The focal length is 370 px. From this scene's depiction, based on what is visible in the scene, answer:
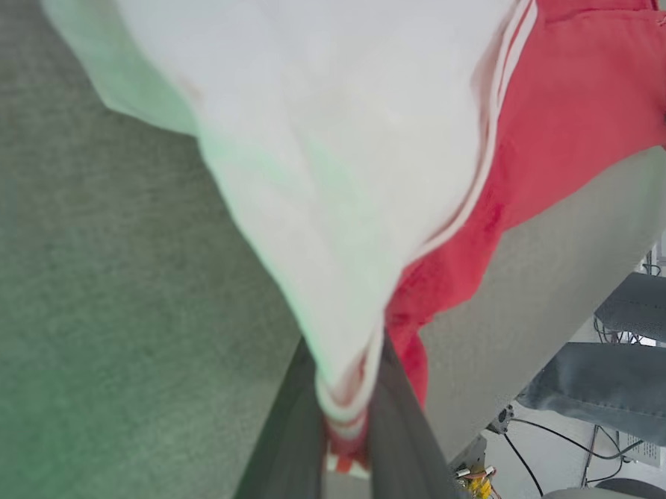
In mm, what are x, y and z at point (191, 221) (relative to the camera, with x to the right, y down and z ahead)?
(-39, -8, 105)

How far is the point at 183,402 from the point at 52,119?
8.0cm

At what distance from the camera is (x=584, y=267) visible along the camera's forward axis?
306 mm

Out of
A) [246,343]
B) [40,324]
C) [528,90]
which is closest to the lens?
[40,324]

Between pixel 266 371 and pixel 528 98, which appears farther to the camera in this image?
pixel 528 98

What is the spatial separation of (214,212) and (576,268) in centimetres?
30.6

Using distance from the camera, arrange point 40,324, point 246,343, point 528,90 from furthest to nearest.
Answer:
point 528,90
point 246,343
point 40,324

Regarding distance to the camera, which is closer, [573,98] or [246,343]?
[246,343]

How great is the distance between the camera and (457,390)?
20.4cm

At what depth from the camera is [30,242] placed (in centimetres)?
8.4

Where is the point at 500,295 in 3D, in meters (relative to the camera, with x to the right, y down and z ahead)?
(0.105, 0.029, 0.221)

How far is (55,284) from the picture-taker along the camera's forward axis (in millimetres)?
87

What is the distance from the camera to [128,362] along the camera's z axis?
0.318 feet

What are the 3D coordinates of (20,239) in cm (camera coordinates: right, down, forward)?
(-7.0, -0.2, 8.3)

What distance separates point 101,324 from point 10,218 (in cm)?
3.1

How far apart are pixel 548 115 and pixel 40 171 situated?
235 millimetres

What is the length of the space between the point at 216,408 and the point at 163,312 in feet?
0.118

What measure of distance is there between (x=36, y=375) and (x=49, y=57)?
2.89 inches

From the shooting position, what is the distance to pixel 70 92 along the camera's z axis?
0.087m

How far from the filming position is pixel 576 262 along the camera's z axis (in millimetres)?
291

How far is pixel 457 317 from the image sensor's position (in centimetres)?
19.3

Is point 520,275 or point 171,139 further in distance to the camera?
point 520,275

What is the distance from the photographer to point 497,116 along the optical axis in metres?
0.180
